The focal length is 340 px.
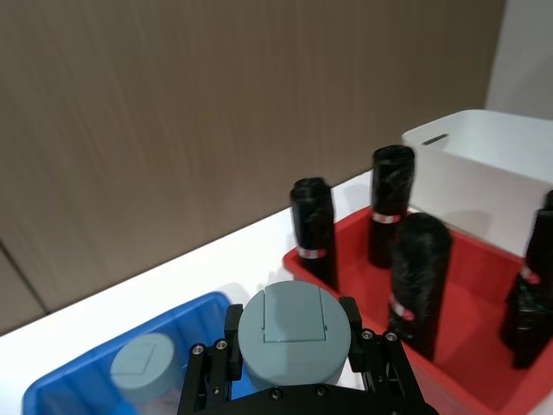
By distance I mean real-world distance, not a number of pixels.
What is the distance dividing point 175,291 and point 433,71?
2.090ft

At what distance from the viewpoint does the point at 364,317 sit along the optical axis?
0.289 meters

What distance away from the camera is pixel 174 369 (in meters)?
0.262

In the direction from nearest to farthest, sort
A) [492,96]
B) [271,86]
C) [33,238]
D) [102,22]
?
[102,22] → [33,238] → [271,86] → [492,96]

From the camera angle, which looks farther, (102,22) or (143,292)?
(143,292)

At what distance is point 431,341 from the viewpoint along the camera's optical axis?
0.276m

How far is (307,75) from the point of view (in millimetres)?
524

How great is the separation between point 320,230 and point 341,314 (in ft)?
0.542

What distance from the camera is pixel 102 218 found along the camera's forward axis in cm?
42.9

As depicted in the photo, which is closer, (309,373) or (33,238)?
(309,373)

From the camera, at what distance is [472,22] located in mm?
690

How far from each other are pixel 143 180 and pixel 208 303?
0.200 meters

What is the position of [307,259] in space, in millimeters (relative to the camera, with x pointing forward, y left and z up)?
(345, -30, -57)

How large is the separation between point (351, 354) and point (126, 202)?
374mm

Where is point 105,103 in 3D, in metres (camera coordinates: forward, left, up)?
(0.385, 0.196, 0.114)

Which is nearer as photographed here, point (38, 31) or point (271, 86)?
point (38, 31)

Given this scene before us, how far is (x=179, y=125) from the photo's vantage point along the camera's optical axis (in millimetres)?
442

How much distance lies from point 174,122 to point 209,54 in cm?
9.7

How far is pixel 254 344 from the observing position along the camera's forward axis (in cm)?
15.1

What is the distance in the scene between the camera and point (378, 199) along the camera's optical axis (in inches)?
14.58

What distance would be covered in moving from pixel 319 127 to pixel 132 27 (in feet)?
1.032

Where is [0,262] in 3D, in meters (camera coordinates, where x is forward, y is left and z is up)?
(0.384, 0.316, -0.067)

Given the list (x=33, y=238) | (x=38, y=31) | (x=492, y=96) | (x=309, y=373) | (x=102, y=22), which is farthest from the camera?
(x=492, y=96)
